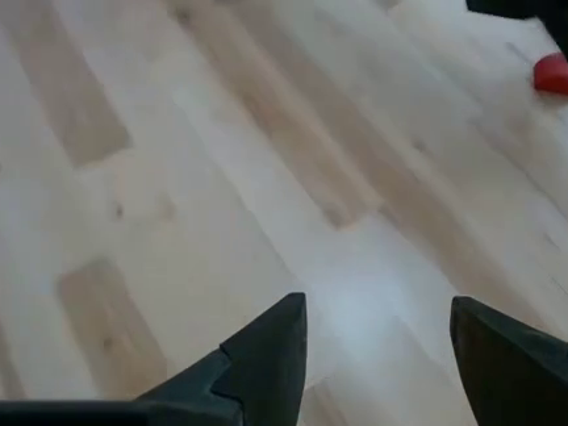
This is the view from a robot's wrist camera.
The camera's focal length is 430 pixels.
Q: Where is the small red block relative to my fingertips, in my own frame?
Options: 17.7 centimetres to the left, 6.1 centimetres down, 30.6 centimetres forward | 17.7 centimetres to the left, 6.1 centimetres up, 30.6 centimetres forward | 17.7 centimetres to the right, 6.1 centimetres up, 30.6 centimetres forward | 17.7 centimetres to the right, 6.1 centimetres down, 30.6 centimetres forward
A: 17.7 centimetres to the right, 6.1 centimetres up, 30.6 centimetres forward
